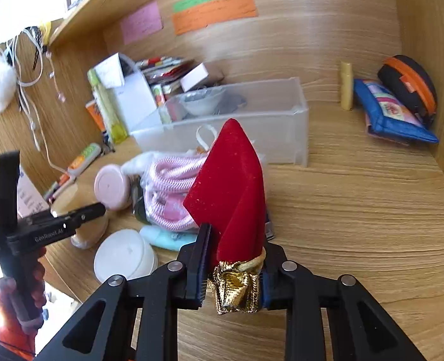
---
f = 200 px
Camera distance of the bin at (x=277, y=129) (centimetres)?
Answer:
21.1
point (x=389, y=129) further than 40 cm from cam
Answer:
no
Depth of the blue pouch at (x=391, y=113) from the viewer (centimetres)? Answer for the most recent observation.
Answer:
18.6
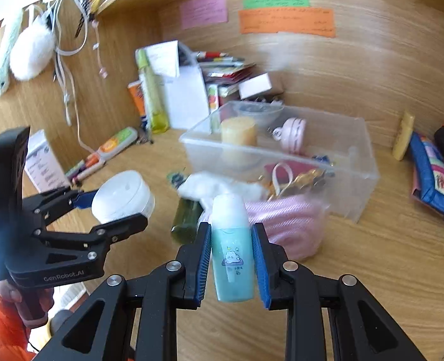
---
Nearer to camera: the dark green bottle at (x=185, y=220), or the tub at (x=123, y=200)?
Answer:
tub
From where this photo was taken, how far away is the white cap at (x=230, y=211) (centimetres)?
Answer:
12.3
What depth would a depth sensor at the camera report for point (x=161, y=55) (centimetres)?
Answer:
31.7
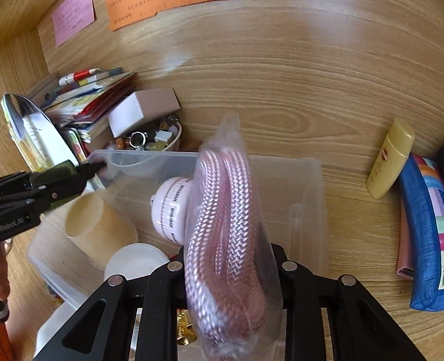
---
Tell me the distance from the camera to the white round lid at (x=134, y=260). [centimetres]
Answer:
14.4
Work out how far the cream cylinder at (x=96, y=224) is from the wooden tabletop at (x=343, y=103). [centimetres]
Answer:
27.7
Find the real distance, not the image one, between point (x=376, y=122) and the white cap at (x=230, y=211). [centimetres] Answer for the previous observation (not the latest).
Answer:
38.9
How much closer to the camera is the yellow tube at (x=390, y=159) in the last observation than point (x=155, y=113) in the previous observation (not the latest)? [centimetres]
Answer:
28.3
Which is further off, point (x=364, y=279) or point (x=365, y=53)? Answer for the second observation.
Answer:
point (x=365, y=53)
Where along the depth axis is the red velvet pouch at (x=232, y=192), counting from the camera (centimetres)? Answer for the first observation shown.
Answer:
9.6
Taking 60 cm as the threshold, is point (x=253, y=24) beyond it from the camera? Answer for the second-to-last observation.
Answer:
no
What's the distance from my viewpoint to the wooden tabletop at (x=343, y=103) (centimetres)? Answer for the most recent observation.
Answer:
17.9
